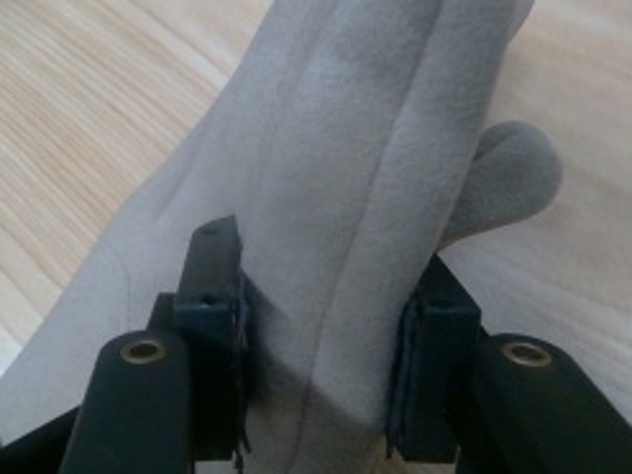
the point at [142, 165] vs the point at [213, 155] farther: The point at [142, 165].
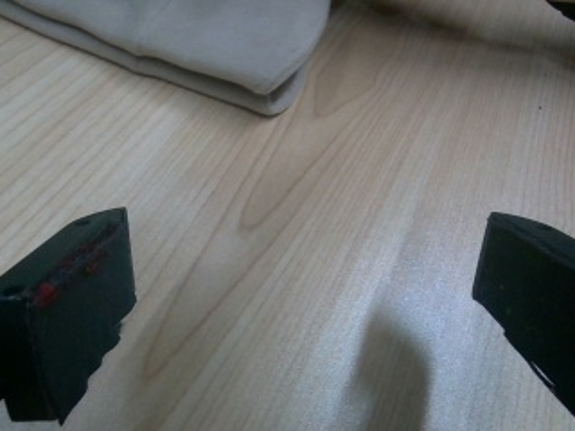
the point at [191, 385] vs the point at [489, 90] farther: The point at [489, 90].
